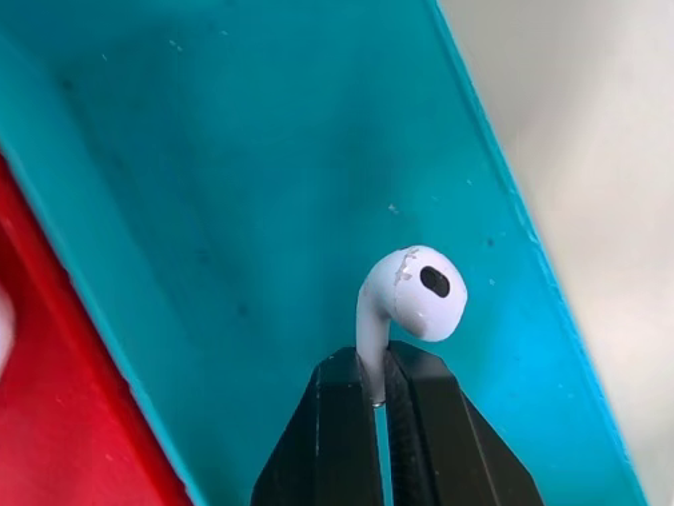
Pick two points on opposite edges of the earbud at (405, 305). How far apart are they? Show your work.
Physical size ~ 2.3 cm
Edges: (358, 354), (449, 262)
Size in pixels = sqrt((449 - 358)**2 + (354 - 262)**2) = 129 px
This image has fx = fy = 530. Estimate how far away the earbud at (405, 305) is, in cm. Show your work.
Depth = focal length * physical size / size in pixels = 530 * 2.3 / 129 = 9.4 cm
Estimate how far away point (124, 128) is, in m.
0.129
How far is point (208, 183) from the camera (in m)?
0.133
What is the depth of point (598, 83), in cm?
14.4
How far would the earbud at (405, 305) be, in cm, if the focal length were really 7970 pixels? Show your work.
Depth = focal length * physical size / size in pixels = 7970 * 2.3 / 129 = 142.1 cm
